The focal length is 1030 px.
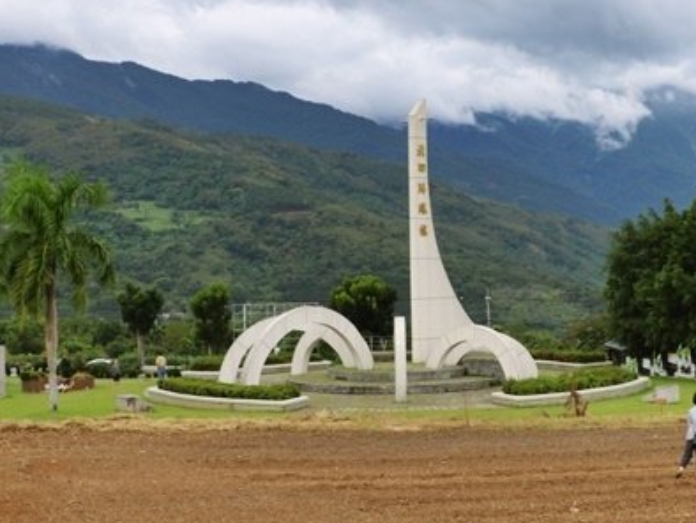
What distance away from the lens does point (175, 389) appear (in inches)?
1112

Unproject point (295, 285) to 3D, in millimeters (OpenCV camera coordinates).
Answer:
(-3795, 1759, 79382)

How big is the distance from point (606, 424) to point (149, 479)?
9.60m

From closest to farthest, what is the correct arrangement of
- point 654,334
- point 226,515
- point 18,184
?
1. point 226,515
2. point 18,184
3. point 654,334

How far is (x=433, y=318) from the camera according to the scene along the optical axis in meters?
33.0

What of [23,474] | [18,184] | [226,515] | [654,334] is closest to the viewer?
[226,515]

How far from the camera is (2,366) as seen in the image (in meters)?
32.3

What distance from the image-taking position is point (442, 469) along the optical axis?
1584 cm

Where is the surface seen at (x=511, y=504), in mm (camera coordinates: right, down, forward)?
(2023, 2987, 12743)

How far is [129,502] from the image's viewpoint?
13.9 m

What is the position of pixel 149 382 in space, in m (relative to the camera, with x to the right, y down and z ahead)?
(-6.35, 3.89, 35.05)

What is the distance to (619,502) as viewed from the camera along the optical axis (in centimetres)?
1250

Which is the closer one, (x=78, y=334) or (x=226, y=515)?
(x=226, y=515)

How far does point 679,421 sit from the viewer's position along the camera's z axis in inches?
832

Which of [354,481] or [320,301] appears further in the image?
[320,301]

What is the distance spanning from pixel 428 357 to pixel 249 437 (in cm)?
1124

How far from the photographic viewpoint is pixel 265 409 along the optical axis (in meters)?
25.9

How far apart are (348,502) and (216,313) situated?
2780 centimetres

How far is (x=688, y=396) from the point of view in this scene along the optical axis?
2775cm

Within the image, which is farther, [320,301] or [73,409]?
[320,301]

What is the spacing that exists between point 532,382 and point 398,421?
17.9 ft

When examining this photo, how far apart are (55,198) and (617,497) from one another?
18.5m

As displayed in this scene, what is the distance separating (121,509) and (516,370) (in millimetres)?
16605
